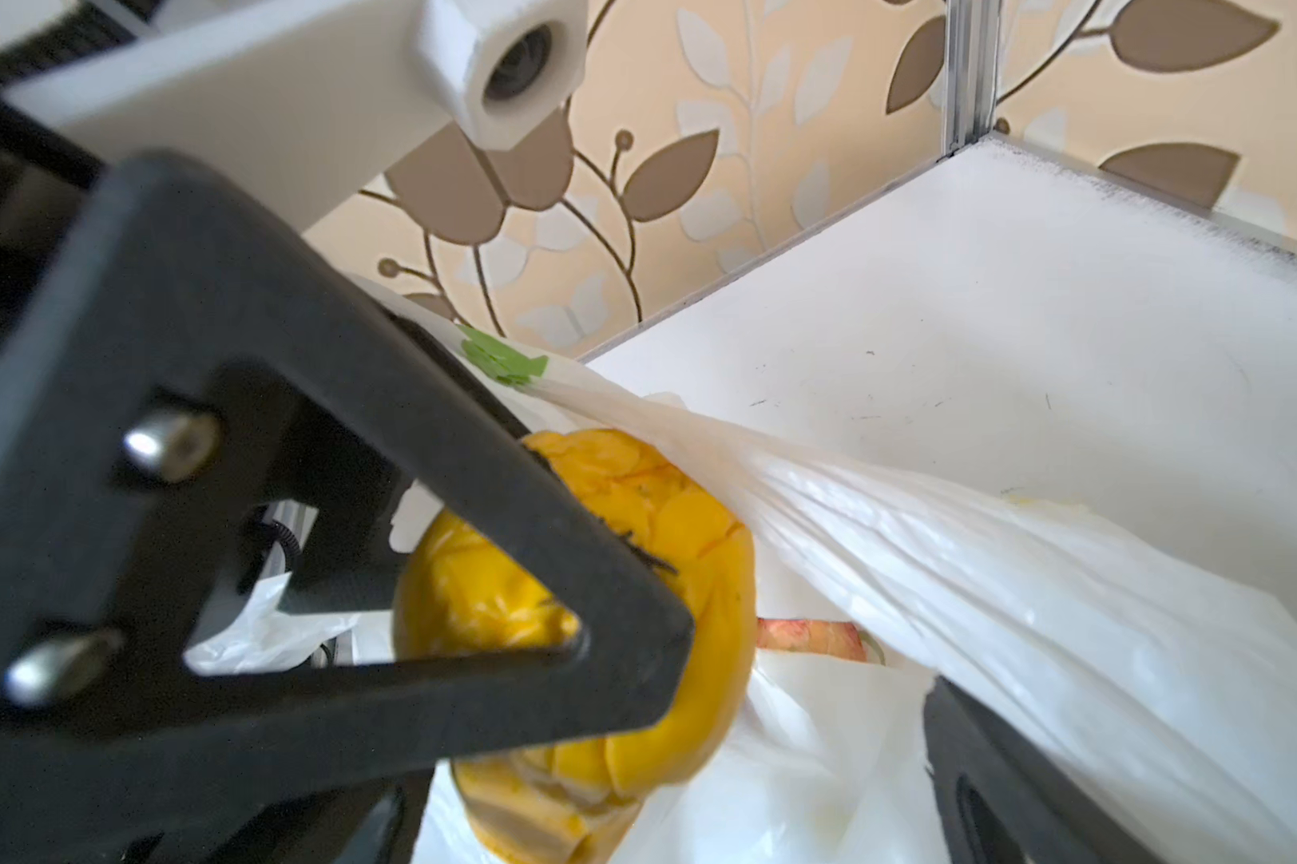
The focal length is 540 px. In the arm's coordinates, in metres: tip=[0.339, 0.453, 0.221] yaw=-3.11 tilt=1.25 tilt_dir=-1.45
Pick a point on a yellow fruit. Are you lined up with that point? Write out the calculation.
Yellow fruit: at (650, 508)
Where the gripper would land if lowered vertically: (672, 707)
Gap right in the picture ≈ 0.006 m (as if seen from straight overhead; perspective puts the point's pixel left of the landing spot)
Gap up in the picture ≈ 0.020 m
Picture right, in the arm's axes = (cos(yaw), sin(yaw)) = (cos(-3.11), sin(-3.11)) = (-1.000, -0.032)
Picture up, in the arm's axes = (-sin(yaw), cos(yaw)) = (0.032, -1.000)
Move = gap right × picture right + gap up × picture up = 0.006 × (-1.000, -0.032) + 0.020 × (0.032, -1.000) = (-0.005, -0.020) m
New position = tip + move = (0.339, 0.453) + (-0.005, -0.020) = (0.334, 0.433) m
Length of the move = √((-0.005)² + (-0.020)²) = 0.021 m
Lined up (within 0.02 m)? 0.021 ≥ 0.02, so no
